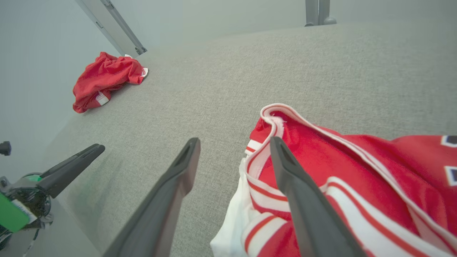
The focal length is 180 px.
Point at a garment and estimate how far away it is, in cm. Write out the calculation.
Location: (113, 70)
Edges: (74, 94), (134, 59)
Span in pixels = sqrt((134 - 74)^2 + (94 - 59)^2) = 69 px
Real span: about 15.2 cm
Depth = focal length * real span / span in pixels = 180 * 15.2 / 69 = 39.7 cm
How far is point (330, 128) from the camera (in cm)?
18.0
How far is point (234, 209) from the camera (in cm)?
16.3
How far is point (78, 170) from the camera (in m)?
0.246
